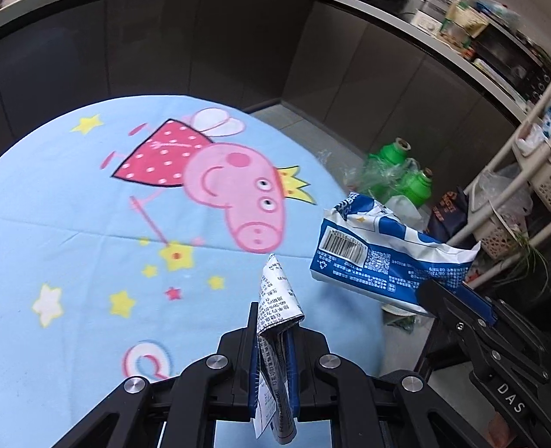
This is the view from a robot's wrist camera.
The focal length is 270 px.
So how far away from us is the point at (446, 141) in this picture? [millimeters]
1038
i need the depth for the point at (259, 144)
[millimeters]
341
Of the point at (73, 124) and the point at (65, 105), which is a longer way from the camera?
point at (65, 105)
What's the camera depth reading for the point at (339, 266)? [millimeters]
171
What's the camera's distance to the point at (179, 200)? [millimeters]
260
